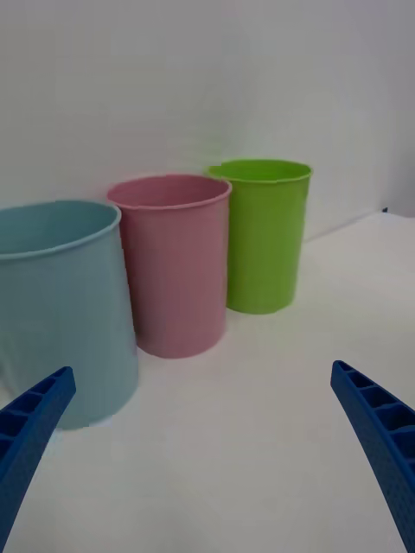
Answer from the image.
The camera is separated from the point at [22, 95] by 37.7 cm.
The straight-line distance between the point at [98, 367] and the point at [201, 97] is 40.8 cm.
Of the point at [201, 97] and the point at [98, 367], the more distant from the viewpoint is the point at [201, 97].
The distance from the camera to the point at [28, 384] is 35.2 cm.
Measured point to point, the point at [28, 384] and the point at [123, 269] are 15.5 cm apart.
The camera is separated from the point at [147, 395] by 42.5 cm.
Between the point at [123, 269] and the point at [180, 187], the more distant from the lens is the point at [180, 187].
